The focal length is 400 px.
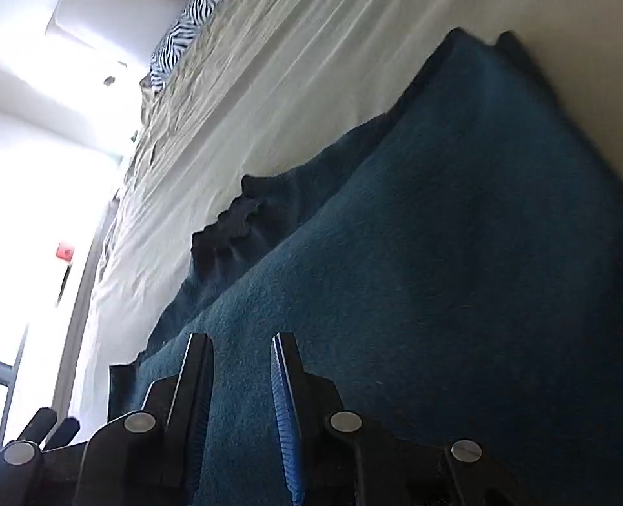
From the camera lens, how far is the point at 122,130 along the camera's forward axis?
2.122m

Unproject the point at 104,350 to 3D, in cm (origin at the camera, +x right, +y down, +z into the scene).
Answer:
(-35.3, 17.3, 61.0)

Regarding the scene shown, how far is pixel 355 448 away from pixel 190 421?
37 mm

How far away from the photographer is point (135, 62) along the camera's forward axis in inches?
61.03

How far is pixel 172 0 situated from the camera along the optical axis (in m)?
1.328

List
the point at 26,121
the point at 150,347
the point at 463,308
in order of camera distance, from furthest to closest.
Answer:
the point at 26,121 → the point at 150,347 → the point at 463,308

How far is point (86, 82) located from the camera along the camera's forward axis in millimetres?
1825

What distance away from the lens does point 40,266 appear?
2484 millimetres

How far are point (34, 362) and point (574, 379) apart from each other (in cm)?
295.0

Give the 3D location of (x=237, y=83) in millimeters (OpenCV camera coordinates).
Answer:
(-105, -255, 556)

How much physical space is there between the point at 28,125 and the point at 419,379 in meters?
2.706

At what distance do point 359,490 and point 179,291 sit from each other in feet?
1.219

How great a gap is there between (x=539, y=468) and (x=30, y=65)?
8.364 feet

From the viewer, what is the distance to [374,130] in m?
0.253

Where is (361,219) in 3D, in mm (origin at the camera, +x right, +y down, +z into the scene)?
(29, -20, 233)

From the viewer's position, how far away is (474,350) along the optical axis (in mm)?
150

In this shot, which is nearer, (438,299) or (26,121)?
(438,299)

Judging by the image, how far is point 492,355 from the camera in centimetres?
14.3

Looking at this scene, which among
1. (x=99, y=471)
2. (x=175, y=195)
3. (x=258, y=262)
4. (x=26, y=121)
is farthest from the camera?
(x=26, y=121)

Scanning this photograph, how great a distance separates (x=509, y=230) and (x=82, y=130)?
101.39 inches

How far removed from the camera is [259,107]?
1.441 feet

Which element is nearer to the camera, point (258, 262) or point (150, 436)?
point (150, 436)

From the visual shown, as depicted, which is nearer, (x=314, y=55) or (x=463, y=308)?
(x=463, y=308)
